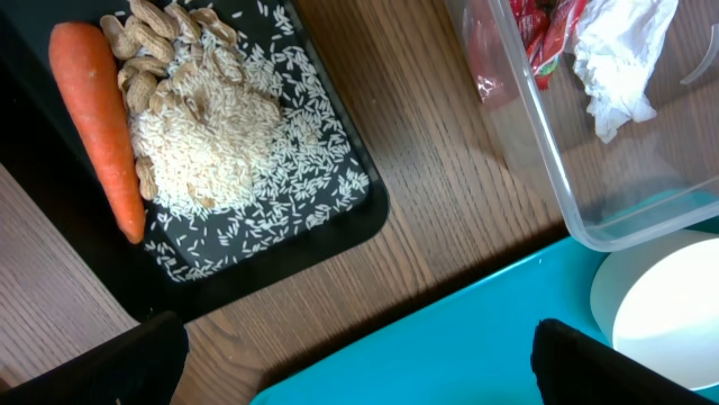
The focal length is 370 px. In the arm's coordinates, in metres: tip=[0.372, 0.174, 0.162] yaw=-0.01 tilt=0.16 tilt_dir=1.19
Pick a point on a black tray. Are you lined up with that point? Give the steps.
Black tray: pixel (43, 158)
Going straight down, the gripper lands at: (346, 180)
Offset right in the image ≈ -0.188 m
Offset up in the image ≈ 0.017 m
Image right, in the arm's axes = (cos(yaw), sin(yaw)) = (cos(-0.01), sin(-0.01)) = (1.000, -0.010)
Image up, in the arm's axes = (-sin(yaw), cos(yaw)) = (0.010, 1.000)
Move = offset right × image right + offset up × image up = -0.188 × (1.000, -0.010) + 0.017 × (0.010, 1.000) = (-0.188, 0.019) m
Target = tip + move = (0.372, 0.174) + (-0.188, 0.019) = (0.184, 0.193) m
Length of the move = √((-0.188)² + 0.019²) = 0.189 m
Lined up (within 0.02 m)? 0.189 ≥ 0.02, so no
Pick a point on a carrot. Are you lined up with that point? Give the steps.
Carrot: pixel (83, 66)
Going straight down, the gripper lands at: (346, 180)
Offset right in the image ≈ -0.145 m
Offset up in the image ≈ 0.071 m
Image right, in the arm's axes = (cos(yaw), sin(yaw)) = (cos(-0.01), sin(-0.01)) = (1.000, -0.010)
Image up, in the arm's axes = (-sin(yaw), cos(yaw)) = (0.010, 1.000)
Move = offset right × image right + offset up × image up = -0.145 × (1.000, -0.010) + 0.071 × (0.010, 1.000) = (-0.144, 0.072) m
Target = tip + move = (0.372, 0.174) + (-0.144, 0.072) = (0.228, 0.246) m
Length of the move = √((-0.144)² + 0.072²) = 0.161 m
Lined up (within 0.02 m)? 0.161 ≥ 0.02, so no
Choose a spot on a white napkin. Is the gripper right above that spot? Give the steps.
White napkin: pixel (622, 26)
Going straight down, the gripper lands at: (346, 180)
Offset right in the image ≈ 0.155 m
Offset up in the image ≈ 0.097 m
Image right, in the arm's axes = (cos(yaw), sin(yaw)) = (cos(-0.01), sin(-0.01)) = (1.000, -0.010)
Image up, in the arm's axes = (-sin(yaw), cos(yaw)) = (0.010, 1.000)
Move = offset right × image right + offset up × image up = 0.155 × (1.000, -0.010) + 0.097 × (0.010, 1.000) = (0.156, 0.095) m
Target = tip + move = (0.372, 0.174) + (0.156, 0.095) = (0.528, 0.269) m
Length of the move = √(0.156² + 0.095²) = 0.183 m
Lined up (within 0.02 m)? 0.183 ≥ 0.02, so no
